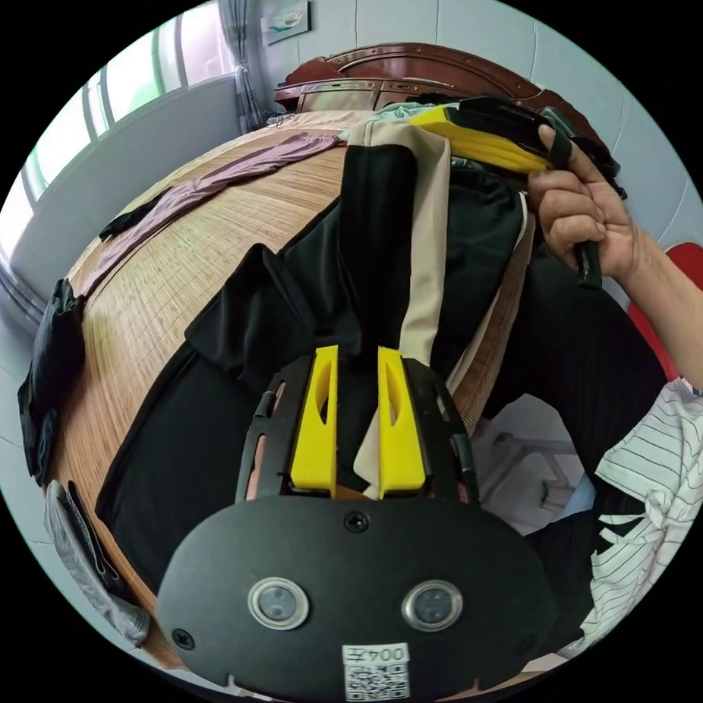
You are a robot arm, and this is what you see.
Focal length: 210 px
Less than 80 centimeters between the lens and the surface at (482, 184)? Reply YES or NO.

YES.

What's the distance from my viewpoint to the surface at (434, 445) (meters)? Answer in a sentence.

Measured from the camera, the surface at (434, 445) is 0.070 meters away.

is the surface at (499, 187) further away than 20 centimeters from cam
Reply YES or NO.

YES.

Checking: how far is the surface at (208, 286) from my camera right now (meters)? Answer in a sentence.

The depth of the surface at (208, 286) is 0.312 meters.

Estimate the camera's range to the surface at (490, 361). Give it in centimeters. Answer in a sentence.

The camera sees the surface at (490, 361) at a depth of 24.9 centimeters.

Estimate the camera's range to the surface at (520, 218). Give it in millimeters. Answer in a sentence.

The surface at (520, 218) lies at roughly 347 millimeters from the camera.

